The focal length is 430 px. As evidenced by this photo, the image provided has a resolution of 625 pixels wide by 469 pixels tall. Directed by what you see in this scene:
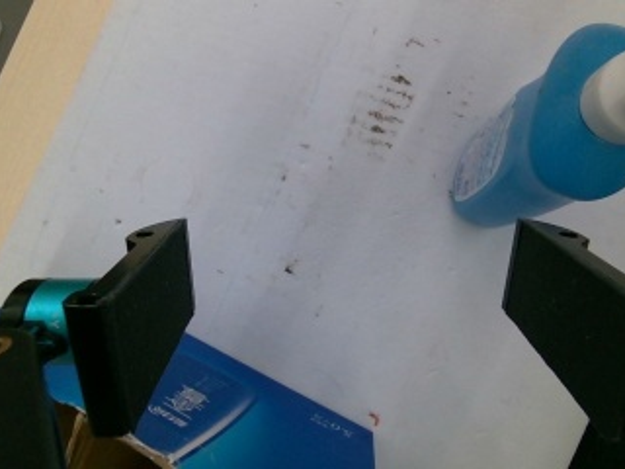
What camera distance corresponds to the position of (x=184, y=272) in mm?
104

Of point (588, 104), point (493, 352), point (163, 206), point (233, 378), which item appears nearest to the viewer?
point (588, 104)

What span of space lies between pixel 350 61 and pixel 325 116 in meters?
0.050

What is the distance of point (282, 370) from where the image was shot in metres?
0.341

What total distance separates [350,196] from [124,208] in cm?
19.3

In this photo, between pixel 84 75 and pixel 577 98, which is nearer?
pixel 577 98

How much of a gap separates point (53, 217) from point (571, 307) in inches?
15.68

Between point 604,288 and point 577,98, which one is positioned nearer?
point 604,288

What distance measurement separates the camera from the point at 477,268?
1.089 feet

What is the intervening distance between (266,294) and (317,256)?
0.168ft

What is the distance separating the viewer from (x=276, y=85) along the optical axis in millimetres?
356

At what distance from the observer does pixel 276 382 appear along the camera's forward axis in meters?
0.338

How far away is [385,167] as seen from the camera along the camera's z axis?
0.343m

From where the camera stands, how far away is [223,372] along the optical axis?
309 mm

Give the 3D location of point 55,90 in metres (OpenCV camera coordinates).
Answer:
(-0.240, -0.134, 0.393)

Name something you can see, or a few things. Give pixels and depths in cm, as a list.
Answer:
- bottle (543, 137): 18.1 cm

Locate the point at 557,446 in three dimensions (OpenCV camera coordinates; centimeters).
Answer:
(18.7, 16.2, 32.1)

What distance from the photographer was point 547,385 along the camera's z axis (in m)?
0.324
